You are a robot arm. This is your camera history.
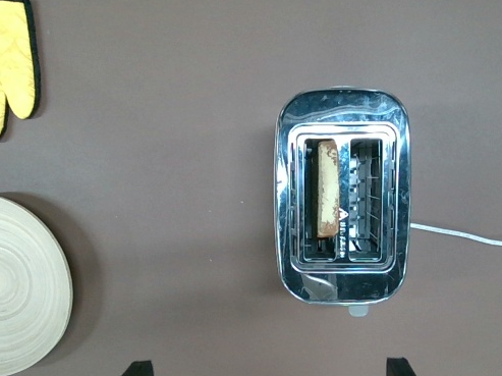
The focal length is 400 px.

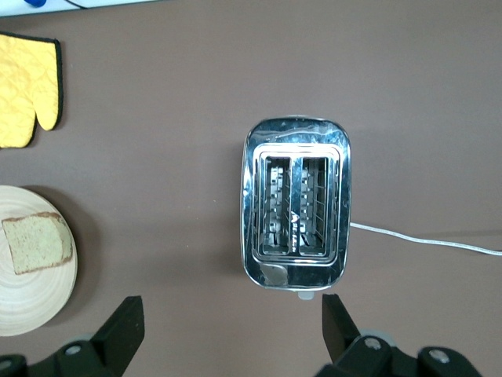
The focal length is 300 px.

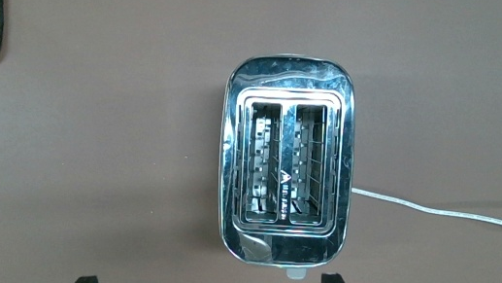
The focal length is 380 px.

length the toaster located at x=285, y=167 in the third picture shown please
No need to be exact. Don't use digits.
twenty-five centimetres

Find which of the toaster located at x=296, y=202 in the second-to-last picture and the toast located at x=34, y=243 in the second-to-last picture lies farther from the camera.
the toast

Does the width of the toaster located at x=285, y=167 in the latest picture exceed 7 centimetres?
yes

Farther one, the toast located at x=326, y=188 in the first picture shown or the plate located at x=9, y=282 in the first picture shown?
the plate

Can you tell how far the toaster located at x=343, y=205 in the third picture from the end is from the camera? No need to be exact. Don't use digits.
forty-five centimetres

